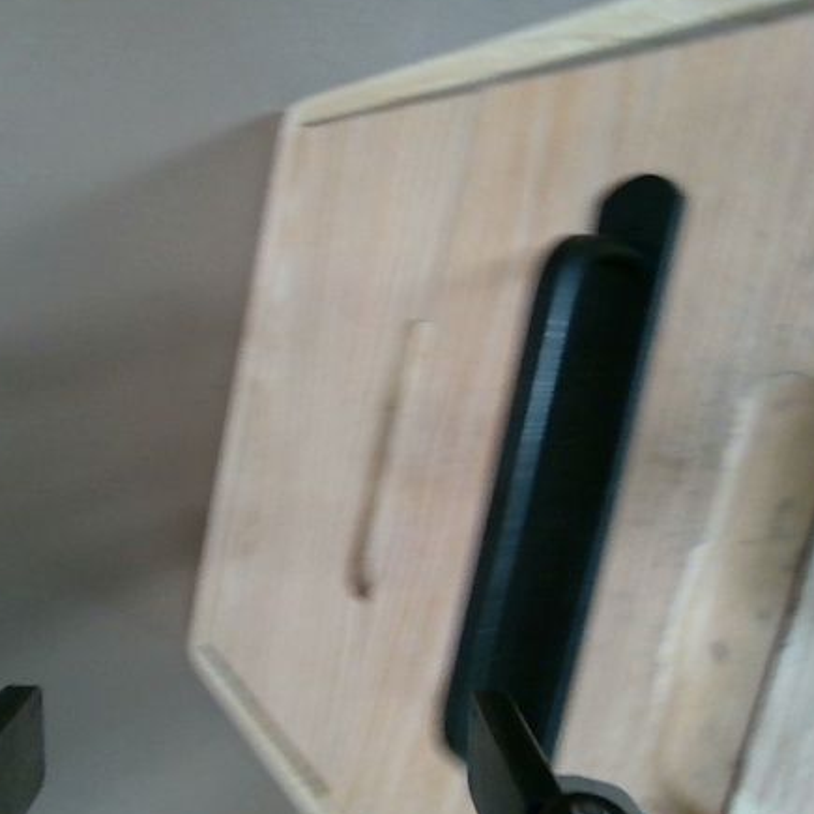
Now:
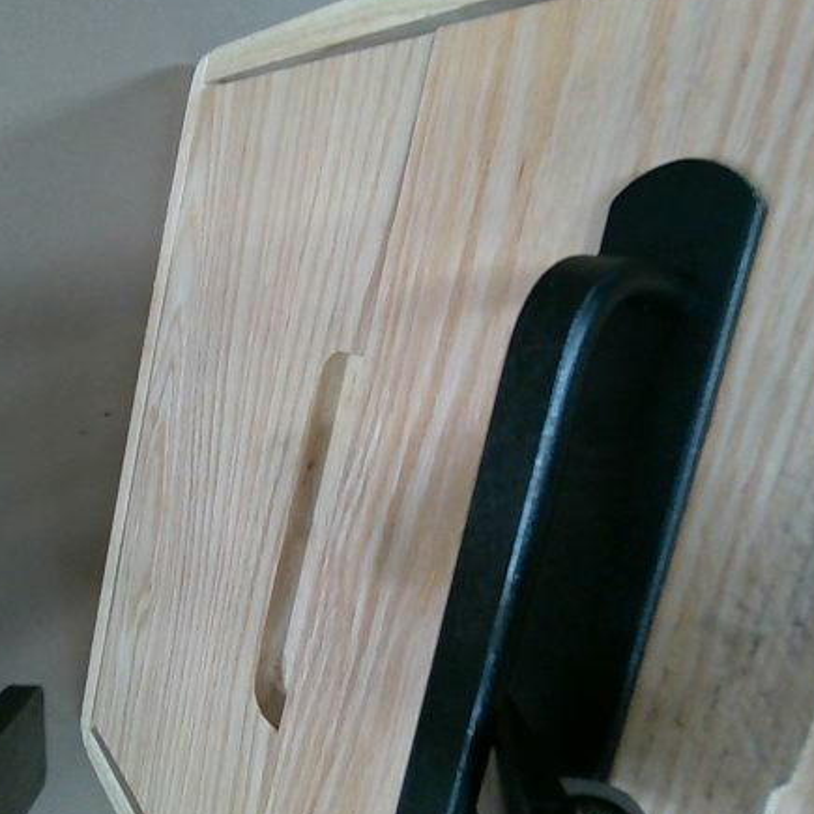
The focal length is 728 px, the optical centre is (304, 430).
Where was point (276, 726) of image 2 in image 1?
[368, 600]
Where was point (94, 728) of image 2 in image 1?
[206, 644]
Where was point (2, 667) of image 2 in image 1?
[132, 593]
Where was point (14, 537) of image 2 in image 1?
[144, 486]
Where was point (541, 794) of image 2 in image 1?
on the gripper
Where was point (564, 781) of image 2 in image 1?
on the gripper
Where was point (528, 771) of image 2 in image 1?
on the gripper
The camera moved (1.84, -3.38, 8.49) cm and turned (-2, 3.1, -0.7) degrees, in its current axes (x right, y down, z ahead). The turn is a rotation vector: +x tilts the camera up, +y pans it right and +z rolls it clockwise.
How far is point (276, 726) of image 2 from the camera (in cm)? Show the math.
Match in image 1: (368, 600)
Lens distortion: small
Corrected for the turn = (368, 600) rotated by (2, -3.1, 0.7) degrees = (326, 573)
Shift in y = 573 - 726 = -153 px
Pixels from centre = 573 - 430 = 143 px
Depth = (focal length * move down - pixels from centre * move ahead) / shift = (728 * (-3.38) - 143 * 8.49) / (-153) = (-2460.64 - 1214.07) / (-153) = -3674.71 / (-153) = 24.0 cm
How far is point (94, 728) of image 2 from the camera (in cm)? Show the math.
Match in image 1: (206, 644)
Lens distortion: small
Corrected for the turn = (206, 644) rotated by (2, -3.1, 0.7) degrees = (164, 617)
Shift in y = 617 - 728 = -111 px
Pixels from centre = 617 - 430 = 187 px
Depth = (focal length * move down - pixels from centre * move ahead) / shift = (728 * (-3.38) - 187 * 8.49) / (-111) = (-2460.64 - 1587.63) / (-111) = -4048.27 / (-111) = 36.5 cm
